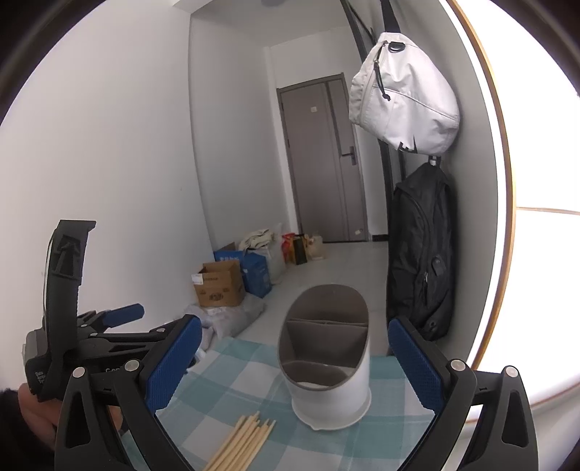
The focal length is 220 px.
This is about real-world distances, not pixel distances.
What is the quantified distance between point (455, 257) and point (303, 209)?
237.1 centimetres

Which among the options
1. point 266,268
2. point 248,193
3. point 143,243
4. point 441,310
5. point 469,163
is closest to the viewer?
point 469,163

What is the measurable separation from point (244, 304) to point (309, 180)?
1.790 m

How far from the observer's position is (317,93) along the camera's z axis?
2135 mm

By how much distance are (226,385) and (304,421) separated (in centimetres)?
16.4

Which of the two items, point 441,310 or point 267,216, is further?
point 267,216

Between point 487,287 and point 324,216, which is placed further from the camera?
point 324,216

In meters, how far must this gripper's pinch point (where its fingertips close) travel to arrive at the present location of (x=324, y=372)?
0.144

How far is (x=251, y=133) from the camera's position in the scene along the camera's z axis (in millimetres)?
1924

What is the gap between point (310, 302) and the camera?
0.290m

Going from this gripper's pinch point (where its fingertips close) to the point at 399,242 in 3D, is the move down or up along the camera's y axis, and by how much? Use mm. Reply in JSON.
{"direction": "up", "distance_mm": 56}

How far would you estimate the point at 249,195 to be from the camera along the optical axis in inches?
76.14

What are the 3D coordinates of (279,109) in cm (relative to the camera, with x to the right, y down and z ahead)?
(-20.0, -172.1, 232.0)

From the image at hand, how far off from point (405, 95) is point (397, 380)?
19.45 inches

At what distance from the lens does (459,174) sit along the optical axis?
340 millimetres

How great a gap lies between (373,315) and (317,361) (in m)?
0.973

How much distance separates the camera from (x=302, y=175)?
2563 millimetres

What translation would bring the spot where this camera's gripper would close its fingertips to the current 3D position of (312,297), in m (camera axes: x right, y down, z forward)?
(0.021, 0.025, 0.161)

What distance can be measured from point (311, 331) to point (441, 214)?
0.349 m

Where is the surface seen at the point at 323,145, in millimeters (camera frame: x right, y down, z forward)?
(310, -1217, 2349)

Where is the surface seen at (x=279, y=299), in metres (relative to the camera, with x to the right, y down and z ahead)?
(-0.115, 0.329, 1.502)

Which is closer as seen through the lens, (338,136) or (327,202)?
(338,136)

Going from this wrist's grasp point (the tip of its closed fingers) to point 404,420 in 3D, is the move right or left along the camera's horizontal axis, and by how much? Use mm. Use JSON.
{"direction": "right", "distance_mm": 145}

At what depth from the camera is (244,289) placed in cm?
134.9

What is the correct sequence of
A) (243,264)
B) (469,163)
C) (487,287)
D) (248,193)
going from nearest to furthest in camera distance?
(487,287)
(469,163)
(243,264)
(248,193)

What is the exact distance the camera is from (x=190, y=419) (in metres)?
0.251

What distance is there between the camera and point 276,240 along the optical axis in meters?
1.727
